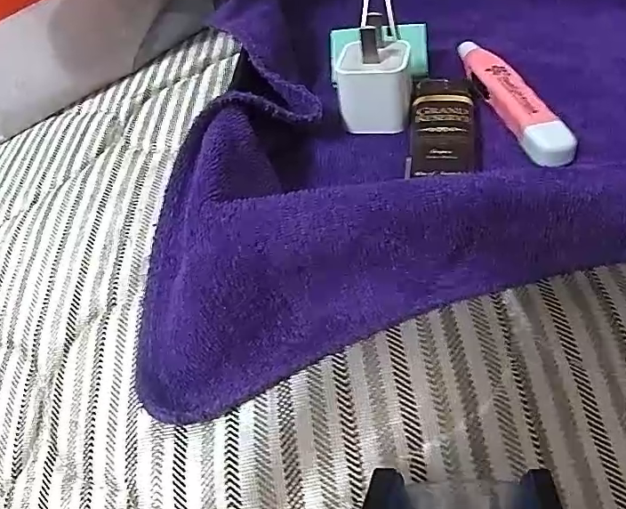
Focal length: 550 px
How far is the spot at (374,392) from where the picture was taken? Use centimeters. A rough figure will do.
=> 14 centimeters.
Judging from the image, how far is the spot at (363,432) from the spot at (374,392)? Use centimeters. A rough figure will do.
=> 1 centimeter.
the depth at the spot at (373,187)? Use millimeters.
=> 136 millimeters.
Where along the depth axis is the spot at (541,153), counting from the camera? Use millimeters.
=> 175 millimeters.
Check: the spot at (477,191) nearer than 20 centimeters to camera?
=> Yes.
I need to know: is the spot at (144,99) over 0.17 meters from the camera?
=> Yes.
